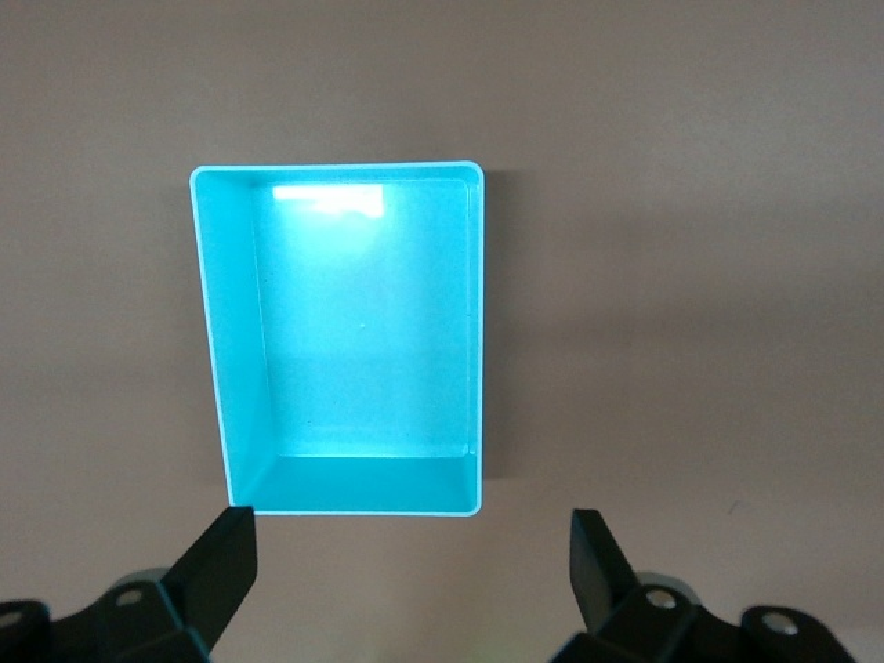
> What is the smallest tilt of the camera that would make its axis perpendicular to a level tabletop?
around 14°
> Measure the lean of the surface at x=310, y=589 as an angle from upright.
around 90°
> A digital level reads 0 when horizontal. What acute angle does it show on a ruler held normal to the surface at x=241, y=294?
around 4°
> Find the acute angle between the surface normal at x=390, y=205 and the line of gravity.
around 1°
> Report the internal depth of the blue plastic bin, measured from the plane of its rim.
around 99 millimeters
